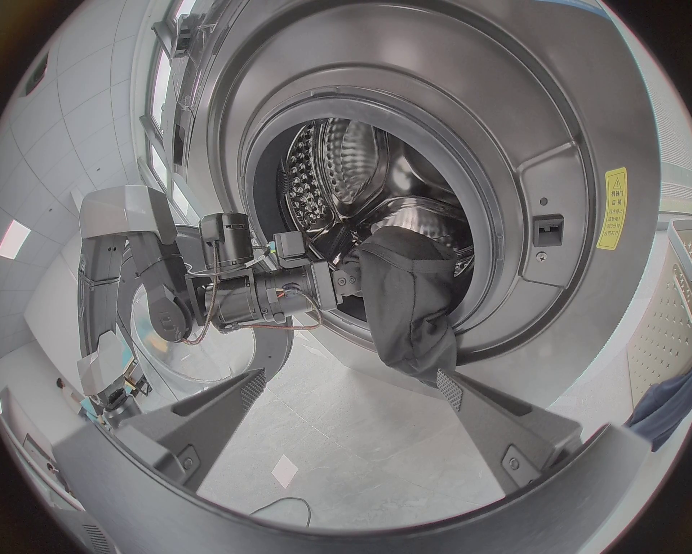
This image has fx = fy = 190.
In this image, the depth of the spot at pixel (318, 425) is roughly 42.9 cm.
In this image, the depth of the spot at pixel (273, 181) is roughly 23.4 cm.
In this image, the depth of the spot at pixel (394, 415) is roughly 38.5 cm.
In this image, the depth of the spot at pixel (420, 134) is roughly 9.1 cm.
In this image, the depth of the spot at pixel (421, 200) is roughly 39.6 cm.
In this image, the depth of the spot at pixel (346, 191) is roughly 48.7 cm.
